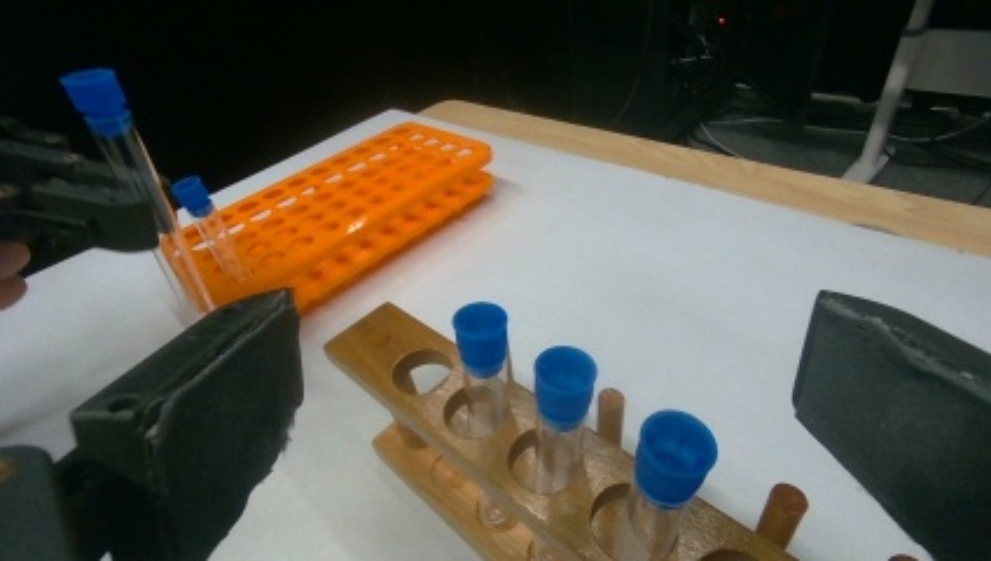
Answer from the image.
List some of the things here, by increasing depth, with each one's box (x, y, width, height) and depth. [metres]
1. wooden test tube rack: [325, 304, 470, 257]; 0.202 m
2. orange test tube rack: [182, 122, 311, 191]; 0.359 m

